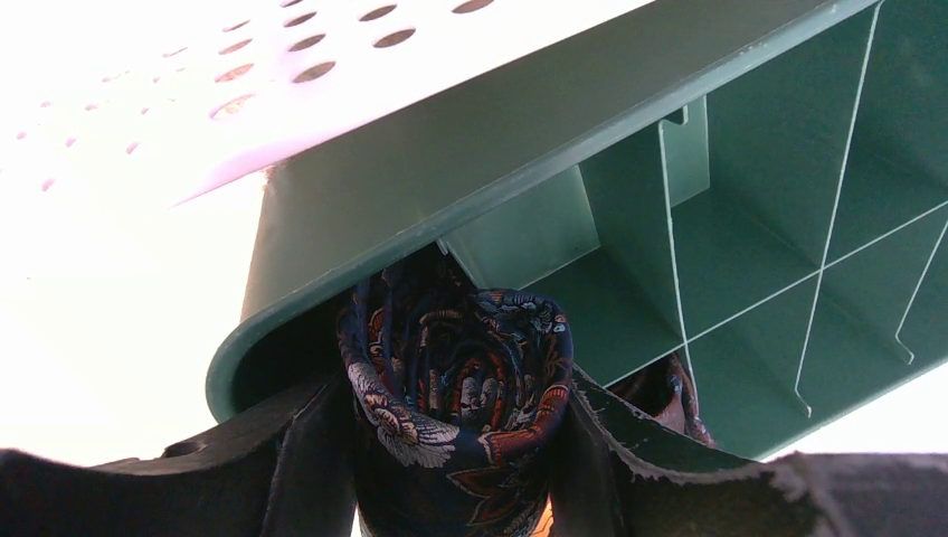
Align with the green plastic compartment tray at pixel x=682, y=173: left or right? That's right.
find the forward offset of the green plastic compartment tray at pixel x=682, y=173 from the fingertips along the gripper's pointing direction Approximately 3.7 in.
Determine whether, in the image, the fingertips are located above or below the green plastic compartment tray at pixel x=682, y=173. In the image, the fingertips are below the green plastic compartment tray at pixel x=682, y=173.
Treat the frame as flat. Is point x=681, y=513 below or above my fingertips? In the frame, point x=681, y=513 is below the fingertips.
